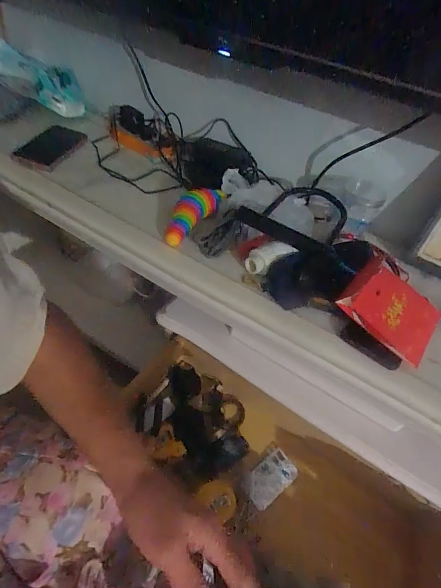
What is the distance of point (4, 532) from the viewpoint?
0.297 metres

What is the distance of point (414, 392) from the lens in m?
0.404

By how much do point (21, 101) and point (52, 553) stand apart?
2.764 ft

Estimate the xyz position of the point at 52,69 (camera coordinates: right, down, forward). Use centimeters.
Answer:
(-35.6, -47.8, 71.3)

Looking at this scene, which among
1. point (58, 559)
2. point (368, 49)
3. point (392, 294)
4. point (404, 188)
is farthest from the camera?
point (404, 188)

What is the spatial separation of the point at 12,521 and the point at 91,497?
69 mm

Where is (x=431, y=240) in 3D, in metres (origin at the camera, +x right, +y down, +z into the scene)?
(0.345, -0.088, 0.550)

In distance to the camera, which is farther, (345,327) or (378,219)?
(378,219)

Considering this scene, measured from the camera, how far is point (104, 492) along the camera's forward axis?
0.312m

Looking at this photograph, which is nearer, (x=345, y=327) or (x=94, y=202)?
(x=345, y=327)

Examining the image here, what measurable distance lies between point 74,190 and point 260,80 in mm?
368

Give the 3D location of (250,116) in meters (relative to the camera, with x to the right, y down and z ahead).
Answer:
(0.064, -0.385, 0.727)

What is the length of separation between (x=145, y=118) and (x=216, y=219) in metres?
0.353

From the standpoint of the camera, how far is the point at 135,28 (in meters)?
0.593

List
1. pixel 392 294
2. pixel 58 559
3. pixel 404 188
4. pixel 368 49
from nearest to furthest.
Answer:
pixel 58 559, pixel 368 49, pixel 392 294, pixel 404 188

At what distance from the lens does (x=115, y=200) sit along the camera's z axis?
1.898 feet

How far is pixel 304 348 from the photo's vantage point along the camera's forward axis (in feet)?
1.454

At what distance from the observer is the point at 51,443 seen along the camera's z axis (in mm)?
332

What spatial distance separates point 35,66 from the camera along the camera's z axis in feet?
2.344

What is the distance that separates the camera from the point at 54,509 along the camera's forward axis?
0.292 m

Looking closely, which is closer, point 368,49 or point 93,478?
point 93,478

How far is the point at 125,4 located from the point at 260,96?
0.267 m

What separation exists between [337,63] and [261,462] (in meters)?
0.622
